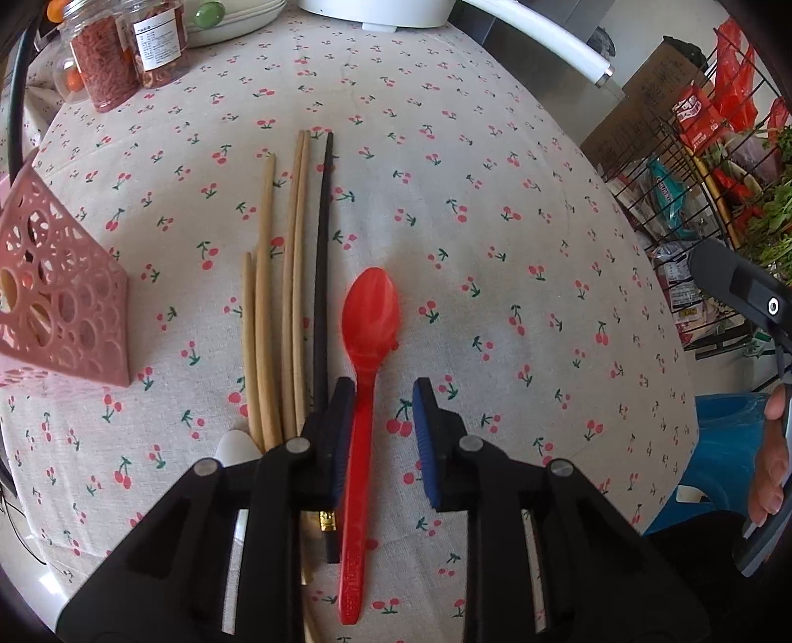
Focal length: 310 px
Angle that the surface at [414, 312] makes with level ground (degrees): 0
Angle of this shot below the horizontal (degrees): 69
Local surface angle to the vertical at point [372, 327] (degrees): 82
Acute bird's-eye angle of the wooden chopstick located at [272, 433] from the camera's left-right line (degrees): 81
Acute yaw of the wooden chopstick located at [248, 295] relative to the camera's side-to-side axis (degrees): 80
